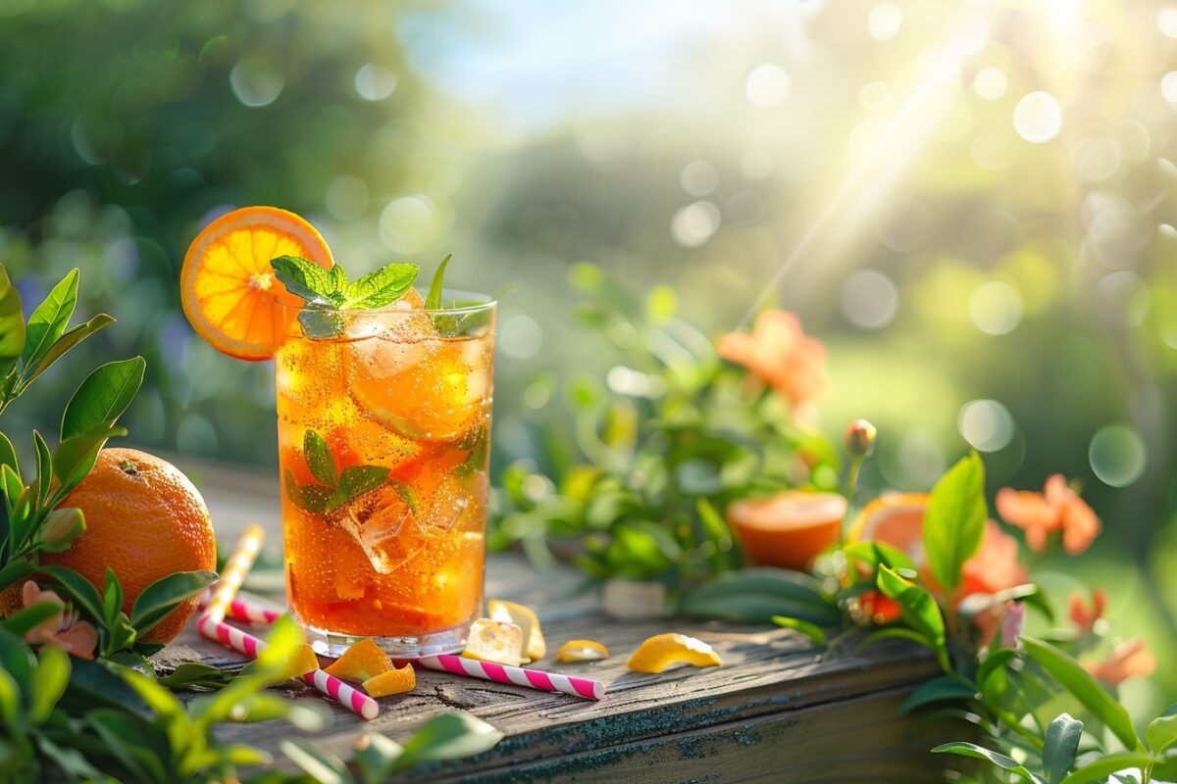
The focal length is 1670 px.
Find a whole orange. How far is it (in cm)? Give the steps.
Location: (140, 530)
Edges: (107, 450), (180, 629)
Size in the image = sqrt((180 - 107)**2 + (629 - 450)**2) = 193 px
Real size ~ 7.2 cm
Depth = focal length * real size / size in the image = 1670 * 7.2 / 193 = 62.3 cm
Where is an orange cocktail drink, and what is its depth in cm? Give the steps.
Location: (387, 471)
Edges: (381, 644), (390, 306)
Size in the image = sqrt((390 - 381)**2 + (644 - 306)**2) = 338 px
Real size ~ 13.3 cm
Depth = focal length * real size / size in the image = 1670 * 13.3 / 338 = 65.7 cm
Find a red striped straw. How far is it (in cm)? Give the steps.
Location: (481, 666)
Edges: (230, 607), (604, 695)
Size in the image = sqrt((604 - 230)**2 + (695 - 607)**2) = 384 px
Real size ~ 14.9 cm
Depth = focal length * real size / size in the image = 1670 * 14.9 / 384 = 64.8 cm
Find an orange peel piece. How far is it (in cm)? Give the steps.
Location: (672, 654)
Edges: (630, 658), (714, 652)
Size in the image = sqrt((714 - 630)**2 + (658 - 652)**2) = 84 px
Real size ~ 3.4 cm
Depth = focal length * real size / size in the image = 1670 * 3.4 / 84 = 67.6 cm
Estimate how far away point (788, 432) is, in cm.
83.5
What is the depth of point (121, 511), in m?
0.622
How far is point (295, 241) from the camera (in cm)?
65.5
